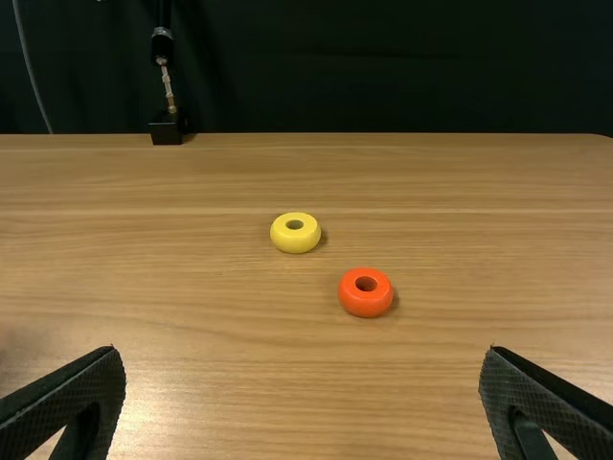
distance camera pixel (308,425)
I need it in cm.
about 22.5 centimetres
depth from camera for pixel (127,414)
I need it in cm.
about 23.2 centimetres
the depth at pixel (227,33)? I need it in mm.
about 636 millimetres
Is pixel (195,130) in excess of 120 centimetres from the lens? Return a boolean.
false
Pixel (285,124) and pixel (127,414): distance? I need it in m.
about 0.586 metres
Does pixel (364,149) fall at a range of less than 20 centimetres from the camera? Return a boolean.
false
